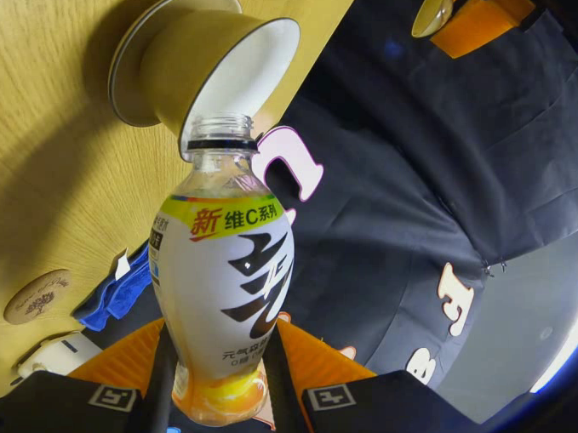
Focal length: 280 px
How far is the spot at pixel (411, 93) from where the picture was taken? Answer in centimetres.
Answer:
82.6 cm from the camera.
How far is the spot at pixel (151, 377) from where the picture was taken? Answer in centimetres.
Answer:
7.4 cm from the camera.
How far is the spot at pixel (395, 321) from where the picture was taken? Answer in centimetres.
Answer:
80.5 cm from the camera.
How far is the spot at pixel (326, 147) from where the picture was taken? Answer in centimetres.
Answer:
87.7 cm from the camera.
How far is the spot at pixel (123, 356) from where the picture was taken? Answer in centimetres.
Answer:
8.2 cm from the camera.
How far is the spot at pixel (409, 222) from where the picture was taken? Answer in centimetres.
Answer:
89.7 cm from the camera.
